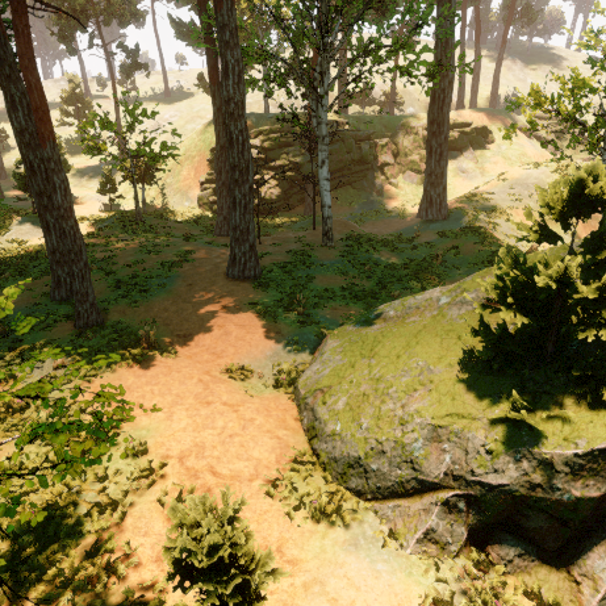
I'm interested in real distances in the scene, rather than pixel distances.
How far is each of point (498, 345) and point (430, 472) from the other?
2741 millimetres

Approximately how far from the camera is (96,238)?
25.6 metres

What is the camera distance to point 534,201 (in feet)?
98.2

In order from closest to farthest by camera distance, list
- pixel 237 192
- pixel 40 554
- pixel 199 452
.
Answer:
pixel 40 554 → pixel 199 452 → pixel 237 192

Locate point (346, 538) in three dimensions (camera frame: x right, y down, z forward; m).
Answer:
(0.82, 4.37, 7.80)

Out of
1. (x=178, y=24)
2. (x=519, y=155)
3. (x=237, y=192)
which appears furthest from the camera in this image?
(x=178, y=24)

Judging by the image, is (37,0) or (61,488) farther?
(37,0)

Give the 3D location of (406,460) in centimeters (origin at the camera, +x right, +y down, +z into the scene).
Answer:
(201, 304, 804)

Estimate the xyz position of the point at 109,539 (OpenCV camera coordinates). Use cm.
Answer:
(-344, 423, 767)

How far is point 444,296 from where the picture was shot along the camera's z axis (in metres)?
11.6

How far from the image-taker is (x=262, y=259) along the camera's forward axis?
855 inches

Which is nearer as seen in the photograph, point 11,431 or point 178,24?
point 11,431

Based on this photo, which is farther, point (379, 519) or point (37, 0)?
point (37, 0)

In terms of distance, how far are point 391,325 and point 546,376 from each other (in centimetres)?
481

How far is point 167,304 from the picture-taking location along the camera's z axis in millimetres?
16489

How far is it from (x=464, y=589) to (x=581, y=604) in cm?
183

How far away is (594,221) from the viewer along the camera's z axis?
3081 centimetres

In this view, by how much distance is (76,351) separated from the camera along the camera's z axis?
43.6 ft

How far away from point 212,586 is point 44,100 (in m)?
14.3

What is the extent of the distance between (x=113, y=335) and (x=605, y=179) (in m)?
13.7

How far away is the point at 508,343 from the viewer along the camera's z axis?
8006mm

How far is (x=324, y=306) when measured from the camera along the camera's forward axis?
54.4 ft

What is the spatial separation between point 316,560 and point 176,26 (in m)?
52.0
